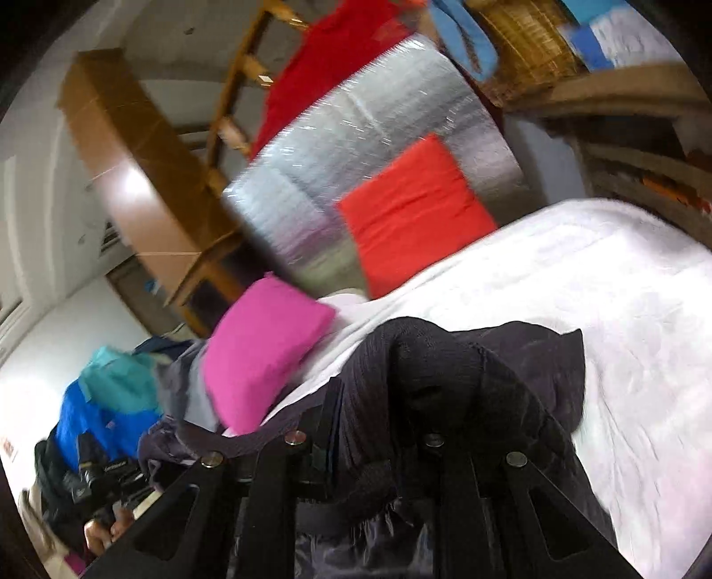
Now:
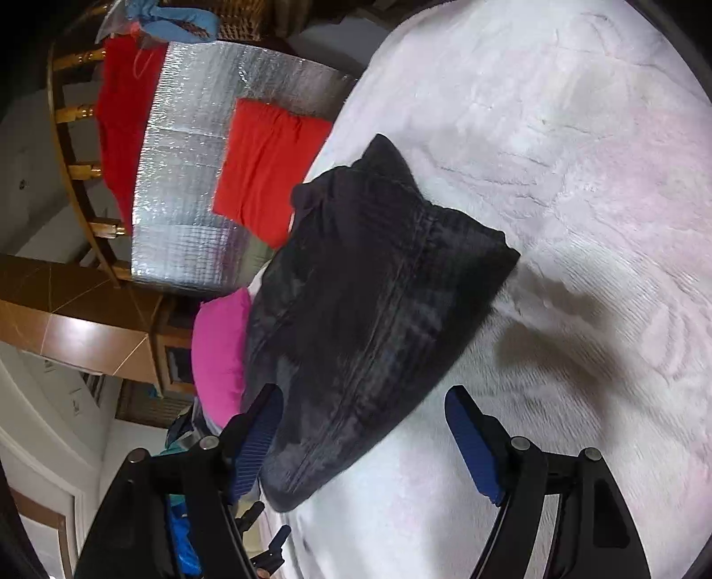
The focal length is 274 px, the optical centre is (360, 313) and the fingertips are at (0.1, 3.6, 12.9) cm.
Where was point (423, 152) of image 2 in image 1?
[597, 373]
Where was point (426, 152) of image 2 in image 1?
[599, 376]
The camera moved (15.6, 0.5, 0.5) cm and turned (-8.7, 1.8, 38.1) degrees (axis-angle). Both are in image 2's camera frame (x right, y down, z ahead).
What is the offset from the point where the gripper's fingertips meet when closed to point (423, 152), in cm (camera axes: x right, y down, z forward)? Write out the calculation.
Same point in image 1: (597, 373)
Lens distortion: too large to triangulate
Depth ≈ 19.2 cm
Right of the camera ≈ 5.1 cm
Down from the camera ≈ -13.2 cm
Offset = (right, down, depth) − fingertips = (5.1, -13.2, 19.2) − (0.1, 3.6, 12.9) = (5.0, -16.8, 6.3) cm
Between the fingers? no
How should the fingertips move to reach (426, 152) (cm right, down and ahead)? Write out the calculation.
Same point in image 1: (599, 376)
Lens distortion: too large to triangulate
Depth ≈ 18.9 cm
Right of the camera ≈ 5.3 cm
Down from the camera ≈ -13.1 cm
Offset = (right, down, depth) − fingertips = (5.3, -13.1, 18.9) − (0.1, 3.6, 12.9) = (5.2, -16.7, 6.0) cm
Between the fingers? no
